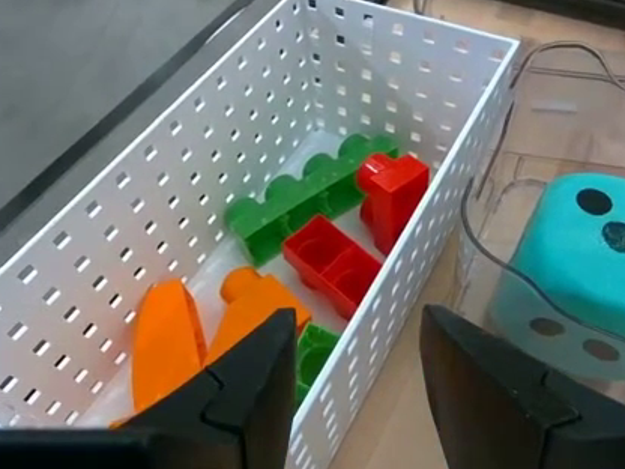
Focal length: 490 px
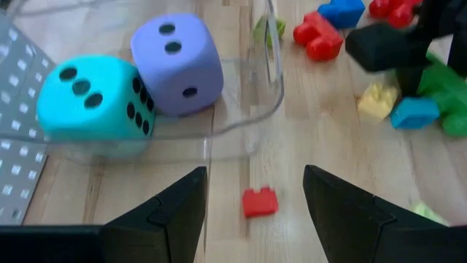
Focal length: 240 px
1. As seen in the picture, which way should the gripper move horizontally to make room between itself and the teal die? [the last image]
Right.
